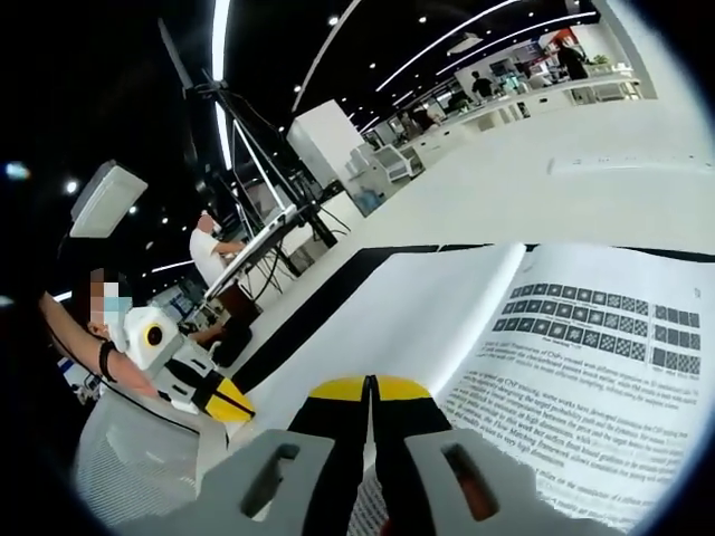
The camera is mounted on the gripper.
real distance point (402, 166) to point (482, 142): 249.7 centimeters.
point (336, 182)–point (372, 307) distance: 426.0 centimeters.
camera-to-point (402, 166) distance: 286.1 centimeters.
dist point (564, 270) to point (234, 386): 29.7 centimeters.
distance from camera to point (482, 142): 57.6 centimeters.
depth to point (527, 279): 11.8 centimeters.
nearer of point (372, 307) and point (564, 270): Point (564, 270).
camera range to point (336, 182): 409.1 centimeters.
